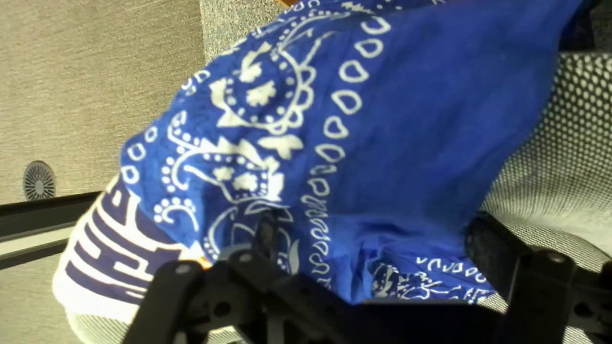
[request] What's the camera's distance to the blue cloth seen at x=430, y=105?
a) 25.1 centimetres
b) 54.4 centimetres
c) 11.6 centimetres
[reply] c
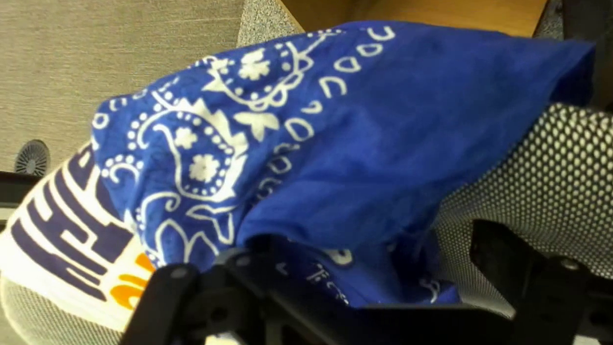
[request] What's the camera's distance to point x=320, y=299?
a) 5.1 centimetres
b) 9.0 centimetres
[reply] b
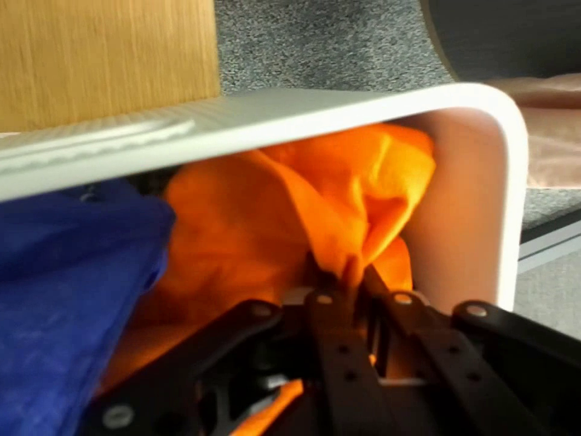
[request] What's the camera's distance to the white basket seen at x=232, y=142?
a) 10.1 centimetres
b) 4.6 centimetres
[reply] a
